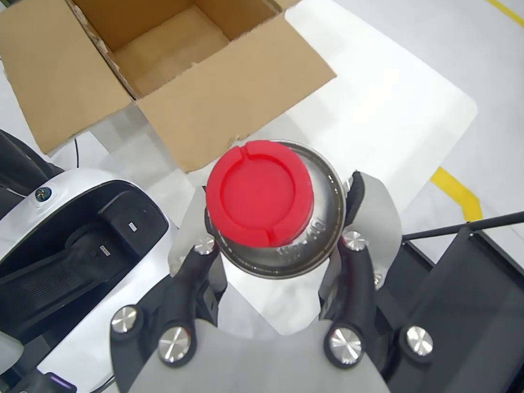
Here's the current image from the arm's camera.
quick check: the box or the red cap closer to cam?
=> red cap
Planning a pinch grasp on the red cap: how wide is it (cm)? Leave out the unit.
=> 4.0
